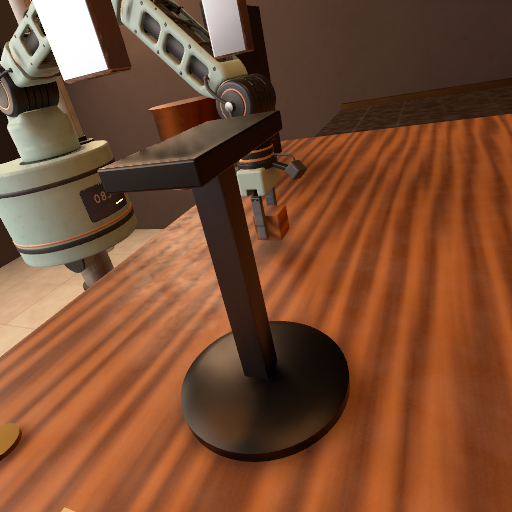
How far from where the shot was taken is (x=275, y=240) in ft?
2.446

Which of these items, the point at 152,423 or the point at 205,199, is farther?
the point at 152,423

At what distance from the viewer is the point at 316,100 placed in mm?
2494

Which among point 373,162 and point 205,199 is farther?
point 373,162

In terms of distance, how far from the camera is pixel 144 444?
381 mm

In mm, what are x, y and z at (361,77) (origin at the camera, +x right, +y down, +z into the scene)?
(665, -1126, 2329)

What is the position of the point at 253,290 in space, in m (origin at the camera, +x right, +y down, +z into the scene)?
(-0.002, 0.033, 0.355)

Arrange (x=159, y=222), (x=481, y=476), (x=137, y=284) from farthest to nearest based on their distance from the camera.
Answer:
1. (x=159, y=222)
2. (x=137, y=284)
3. (x=481, y=476)

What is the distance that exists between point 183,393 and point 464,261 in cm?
44.4

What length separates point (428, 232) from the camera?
654 millimetres

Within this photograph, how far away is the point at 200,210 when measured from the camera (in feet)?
1.036

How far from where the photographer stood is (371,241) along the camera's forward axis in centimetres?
66.5

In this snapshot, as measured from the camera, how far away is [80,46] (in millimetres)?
186

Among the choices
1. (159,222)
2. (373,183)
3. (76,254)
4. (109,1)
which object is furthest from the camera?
(159,222)

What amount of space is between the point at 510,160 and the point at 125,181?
0.960 meters

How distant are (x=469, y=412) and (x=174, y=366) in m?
0.331

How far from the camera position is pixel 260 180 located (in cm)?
61.1

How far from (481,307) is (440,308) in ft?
0.153

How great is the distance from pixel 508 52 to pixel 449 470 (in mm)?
2459

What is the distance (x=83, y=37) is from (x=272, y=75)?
8.525 ft

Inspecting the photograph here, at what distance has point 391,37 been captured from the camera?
216.9 centimetres

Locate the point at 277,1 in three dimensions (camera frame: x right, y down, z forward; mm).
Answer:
(133, -1579, 2291)

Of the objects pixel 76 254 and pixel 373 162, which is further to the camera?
pixel 373 162
